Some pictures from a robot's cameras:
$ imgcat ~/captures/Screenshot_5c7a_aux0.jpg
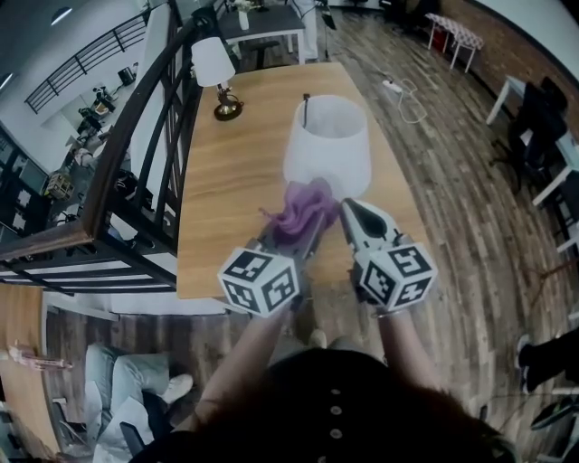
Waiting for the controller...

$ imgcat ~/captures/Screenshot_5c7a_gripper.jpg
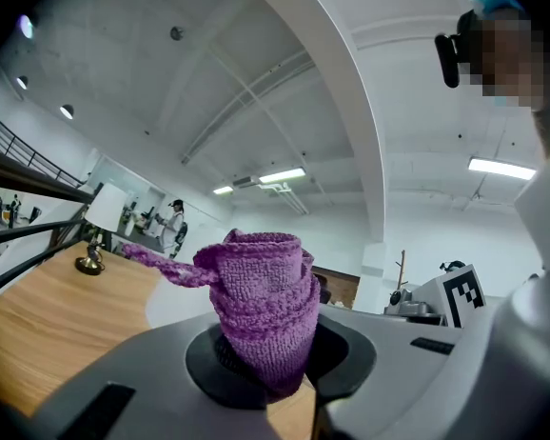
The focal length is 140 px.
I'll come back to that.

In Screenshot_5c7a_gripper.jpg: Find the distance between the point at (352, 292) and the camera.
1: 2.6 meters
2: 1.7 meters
1
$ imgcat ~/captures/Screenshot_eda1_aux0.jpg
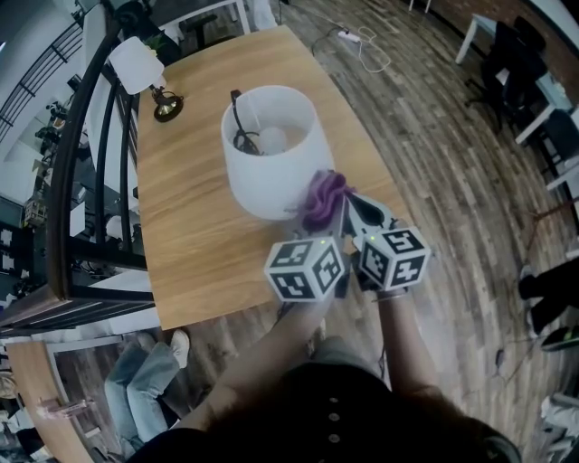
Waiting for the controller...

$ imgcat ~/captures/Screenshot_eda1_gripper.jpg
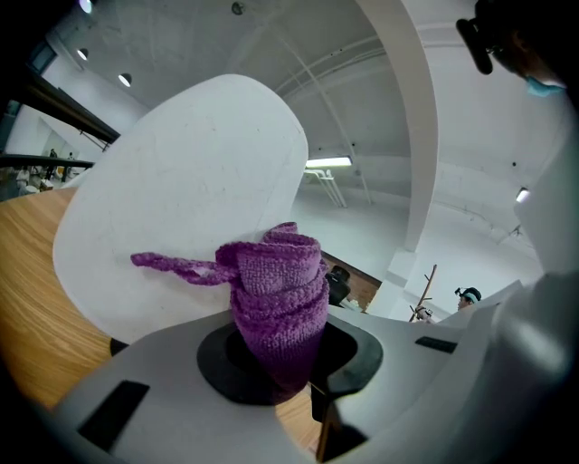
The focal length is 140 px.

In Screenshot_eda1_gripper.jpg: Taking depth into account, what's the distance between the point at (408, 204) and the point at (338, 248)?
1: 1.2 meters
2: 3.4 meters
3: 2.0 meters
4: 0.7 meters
3
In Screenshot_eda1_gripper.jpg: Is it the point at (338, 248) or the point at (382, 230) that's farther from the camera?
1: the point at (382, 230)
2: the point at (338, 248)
2
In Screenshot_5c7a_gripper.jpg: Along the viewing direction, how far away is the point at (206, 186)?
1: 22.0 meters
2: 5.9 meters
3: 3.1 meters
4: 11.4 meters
2
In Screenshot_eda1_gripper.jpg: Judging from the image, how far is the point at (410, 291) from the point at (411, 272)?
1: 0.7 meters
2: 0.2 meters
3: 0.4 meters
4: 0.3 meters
3
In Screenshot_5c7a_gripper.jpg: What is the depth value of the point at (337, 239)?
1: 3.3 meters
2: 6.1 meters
1
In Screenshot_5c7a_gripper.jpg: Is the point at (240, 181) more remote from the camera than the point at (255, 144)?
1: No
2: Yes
2
